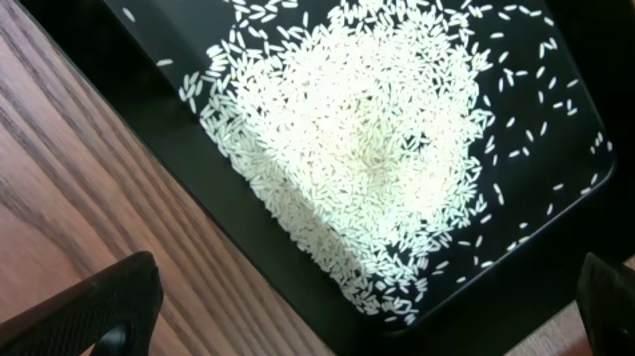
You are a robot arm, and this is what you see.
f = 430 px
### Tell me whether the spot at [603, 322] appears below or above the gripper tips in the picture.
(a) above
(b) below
b

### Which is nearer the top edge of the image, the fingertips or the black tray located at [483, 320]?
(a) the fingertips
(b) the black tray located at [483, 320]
a

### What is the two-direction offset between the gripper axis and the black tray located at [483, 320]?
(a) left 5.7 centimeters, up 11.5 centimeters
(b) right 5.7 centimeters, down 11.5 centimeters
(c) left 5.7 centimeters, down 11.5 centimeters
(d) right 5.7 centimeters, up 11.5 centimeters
b

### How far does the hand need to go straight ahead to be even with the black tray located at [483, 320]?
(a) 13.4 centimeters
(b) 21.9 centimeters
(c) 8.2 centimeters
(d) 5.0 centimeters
c

